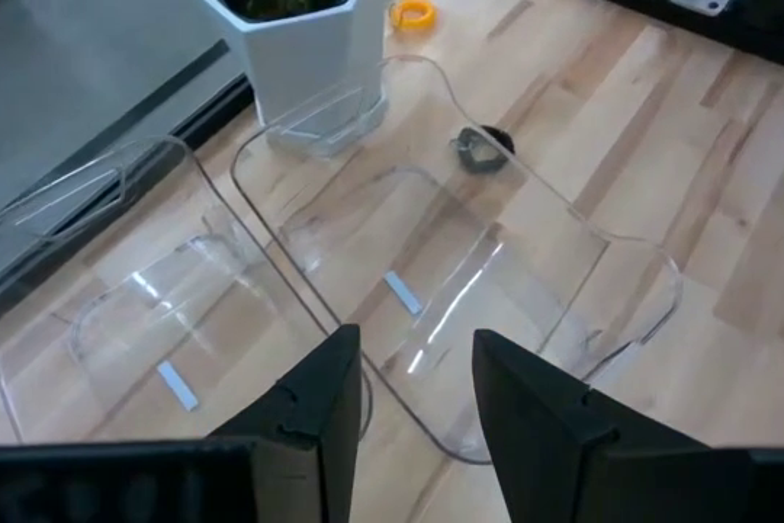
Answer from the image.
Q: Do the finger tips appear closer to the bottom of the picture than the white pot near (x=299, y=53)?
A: Yes.
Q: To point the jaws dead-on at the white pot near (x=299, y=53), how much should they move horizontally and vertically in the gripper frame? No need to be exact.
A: Aligning the claw with the white pot near (x=299, y=53) in gripper coordinates takes 7 centimetres left and 8 centimetres up.
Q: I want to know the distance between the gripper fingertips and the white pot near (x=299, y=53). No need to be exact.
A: From the end effector fingertips to the white pot near (x=299, y=53) it is 30 centimetres.
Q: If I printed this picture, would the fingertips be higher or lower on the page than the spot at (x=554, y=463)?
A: In the picture, the fingertips appear higher than the spot at (x=554, y=463).
